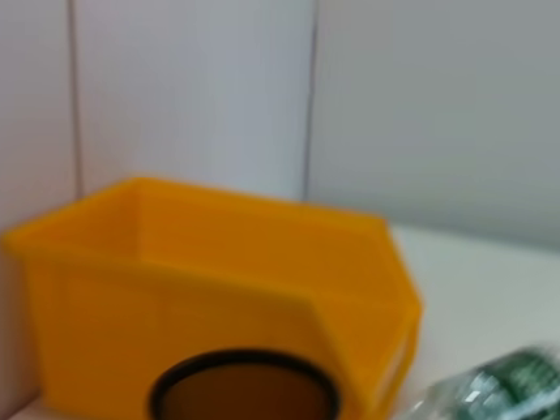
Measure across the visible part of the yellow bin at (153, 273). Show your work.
Real size ≈ 24.3 cm
Opposite edges: (26, 285), (414, 349)
Size in pixels = √((414 - 26)² + (349 - 285)²) = 393 px
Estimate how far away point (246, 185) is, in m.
0.769
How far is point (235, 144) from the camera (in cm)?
72.5
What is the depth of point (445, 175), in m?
0.888
